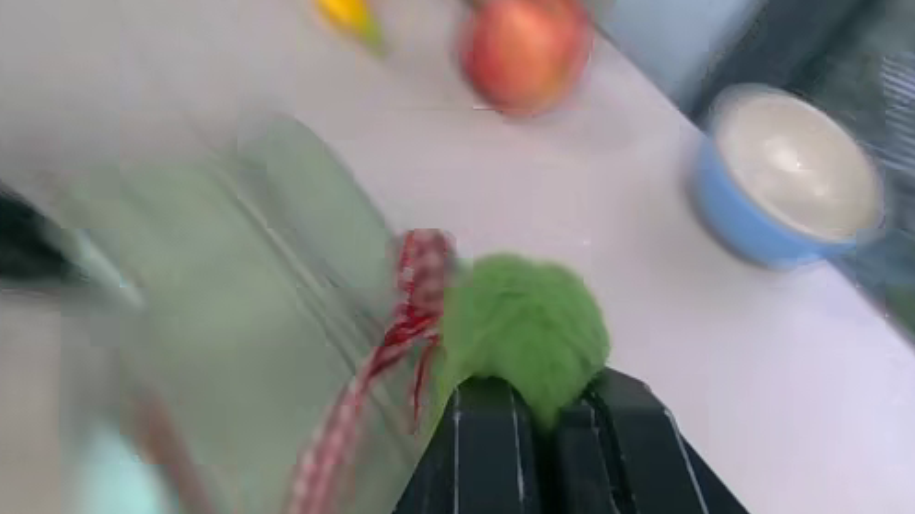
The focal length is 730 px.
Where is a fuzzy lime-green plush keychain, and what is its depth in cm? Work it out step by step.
Location: (523, 321)
Opposite edges: (441, 331), (607, 351)
Size in the image = √((607 - 441)² + (351 - 331)²) = 167 px
True size ≈ 2.2 cm
Depth = focal length × true size / size in the image = 730 × 2.2 / 167 = 9.6 cm
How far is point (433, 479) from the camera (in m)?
0.070
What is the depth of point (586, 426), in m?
0.079
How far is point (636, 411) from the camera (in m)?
0.078
